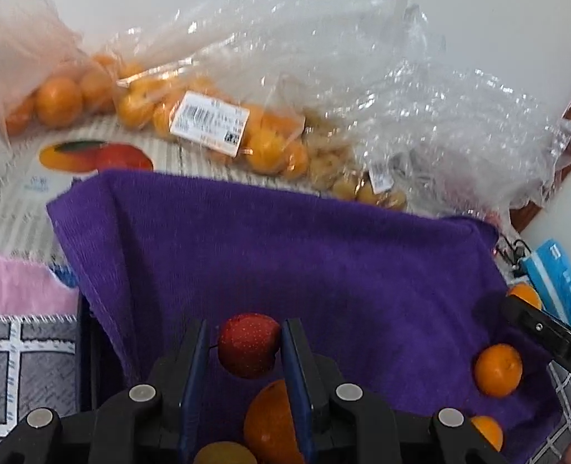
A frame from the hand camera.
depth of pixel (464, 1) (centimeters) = 30.3
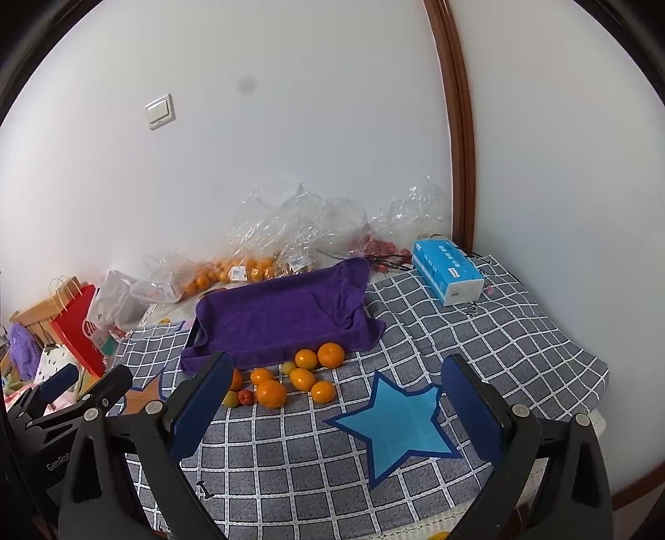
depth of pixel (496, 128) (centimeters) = 44.0
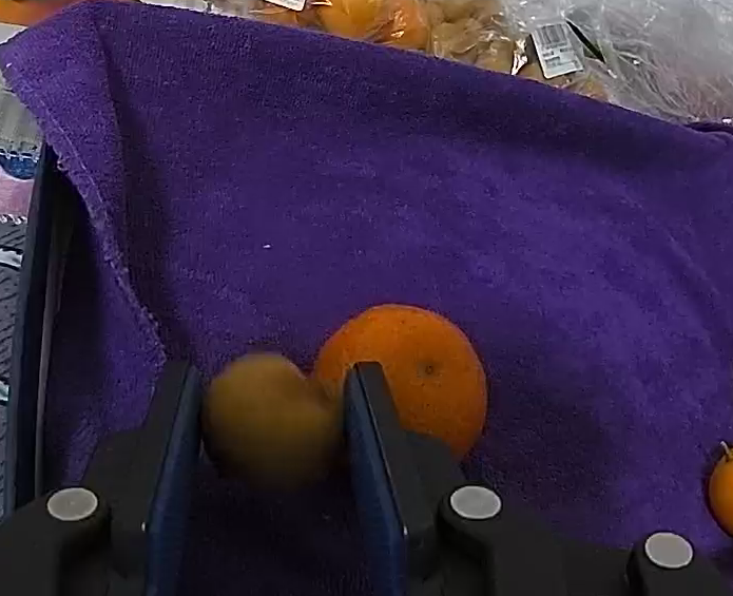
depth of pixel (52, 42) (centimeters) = 15.6
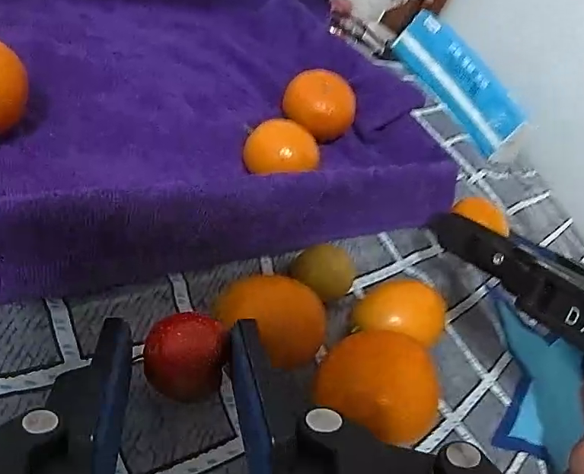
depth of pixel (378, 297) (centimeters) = 17.9
